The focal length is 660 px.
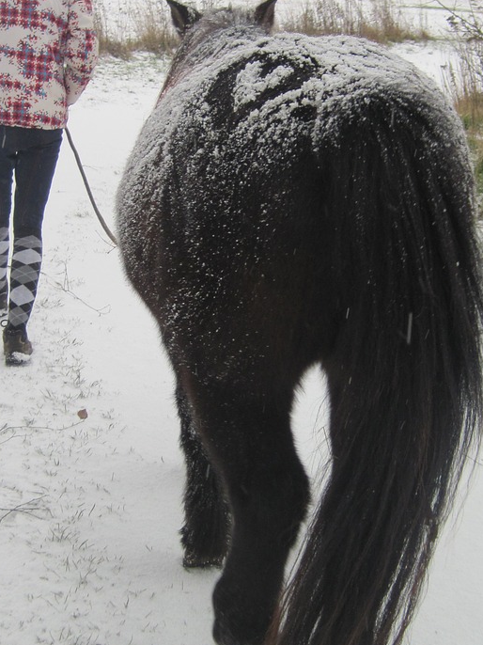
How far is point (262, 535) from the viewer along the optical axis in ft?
5.32

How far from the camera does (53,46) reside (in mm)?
3047

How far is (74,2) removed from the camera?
307 cm

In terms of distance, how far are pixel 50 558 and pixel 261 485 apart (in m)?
0.95

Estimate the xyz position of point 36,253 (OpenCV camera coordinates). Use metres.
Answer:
(-1.01, -0.34, 3.28)

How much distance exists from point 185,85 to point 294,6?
12.9m

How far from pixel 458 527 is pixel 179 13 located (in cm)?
228

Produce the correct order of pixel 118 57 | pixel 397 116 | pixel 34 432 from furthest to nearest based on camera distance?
pixel 118 57 → pixel 34 432 → pixel 397 116

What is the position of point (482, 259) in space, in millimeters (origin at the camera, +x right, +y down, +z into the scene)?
(535, -142, 1452)

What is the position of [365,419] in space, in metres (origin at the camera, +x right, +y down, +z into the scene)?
(0.26, 0.20, 1.42)

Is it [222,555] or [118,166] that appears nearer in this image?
[222,555]

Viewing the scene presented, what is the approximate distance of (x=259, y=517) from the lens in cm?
161

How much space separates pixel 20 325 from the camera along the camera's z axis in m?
3.35

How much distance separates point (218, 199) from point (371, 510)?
2.44 ft

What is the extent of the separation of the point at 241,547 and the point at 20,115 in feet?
7.31

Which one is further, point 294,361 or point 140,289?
point 140,289

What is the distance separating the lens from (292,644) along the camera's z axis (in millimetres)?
1554

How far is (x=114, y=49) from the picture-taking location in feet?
35.5

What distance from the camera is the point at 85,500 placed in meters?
2.49

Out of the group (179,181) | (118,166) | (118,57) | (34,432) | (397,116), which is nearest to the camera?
(397,116)

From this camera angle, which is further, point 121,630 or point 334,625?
point 121,630

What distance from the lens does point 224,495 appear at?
2024 mm

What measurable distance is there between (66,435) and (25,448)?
0.18 m
